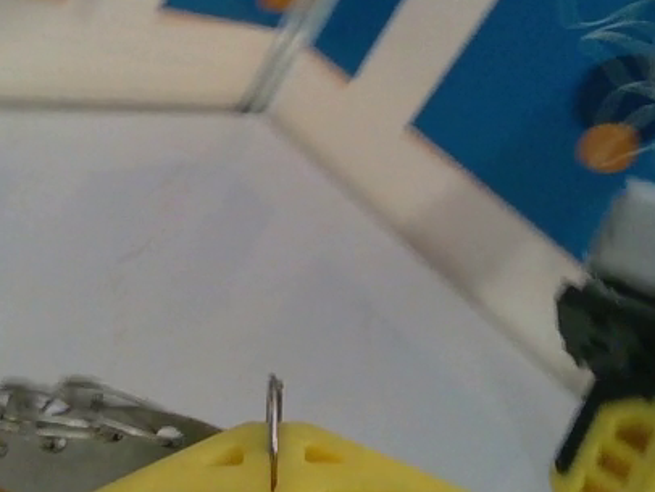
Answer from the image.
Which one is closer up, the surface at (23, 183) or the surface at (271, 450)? The surface at (271, 450)
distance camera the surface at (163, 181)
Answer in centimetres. 70.4 cm
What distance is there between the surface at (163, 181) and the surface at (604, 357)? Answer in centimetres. 55.6 cm
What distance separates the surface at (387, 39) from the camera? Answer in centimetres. 92.1 cm
